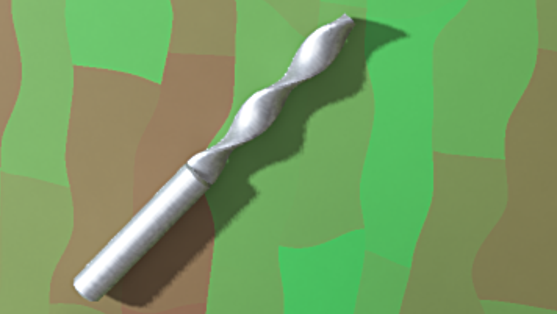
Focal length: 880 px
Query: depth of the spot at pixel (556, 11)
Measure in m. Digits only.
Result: 0.140
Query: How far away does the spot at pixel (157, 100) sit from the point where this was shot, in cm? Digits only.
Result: 14.6
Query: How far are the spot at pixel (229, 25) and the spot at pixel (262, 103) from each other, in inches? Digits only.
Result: 0.6
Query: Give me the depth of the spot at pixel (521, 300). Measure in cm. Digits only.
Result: 14.8
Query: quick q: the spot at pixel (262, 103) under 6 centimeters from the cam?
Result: No
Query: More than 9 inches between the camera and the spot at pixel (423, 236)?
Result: No
